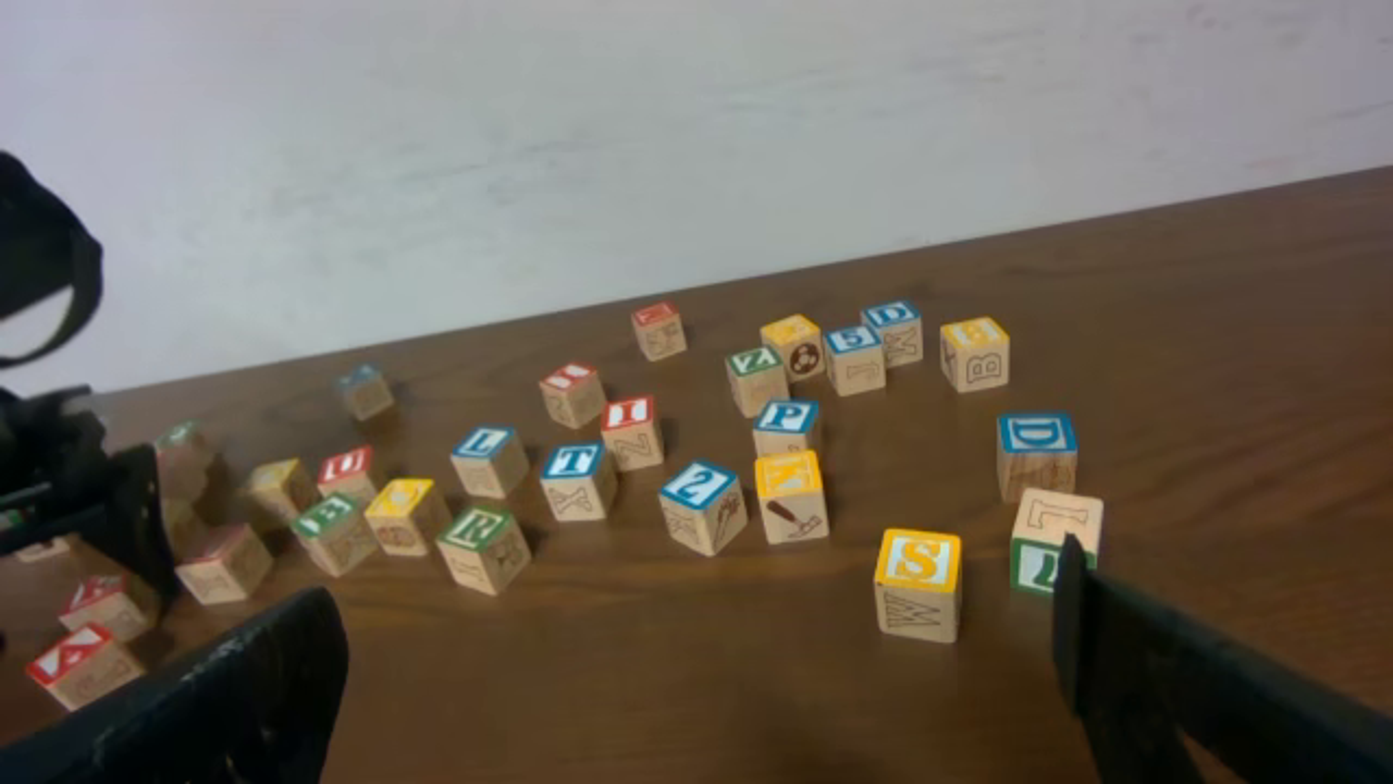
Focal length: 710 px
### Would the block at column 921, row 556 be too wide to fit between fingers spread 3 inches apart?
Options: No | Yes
No

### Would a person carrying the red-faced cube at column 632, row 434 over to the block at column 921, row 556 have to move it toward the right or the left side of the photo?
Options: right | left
right

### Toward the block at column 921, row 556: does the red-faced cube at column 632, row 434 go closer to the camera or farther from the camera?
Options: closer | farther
closer

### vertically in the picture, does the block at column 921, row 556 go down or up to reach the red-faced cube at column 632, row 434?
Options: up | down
up

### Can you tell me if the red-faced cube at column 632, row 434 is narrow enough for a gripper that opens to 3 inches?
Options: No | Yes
Yes

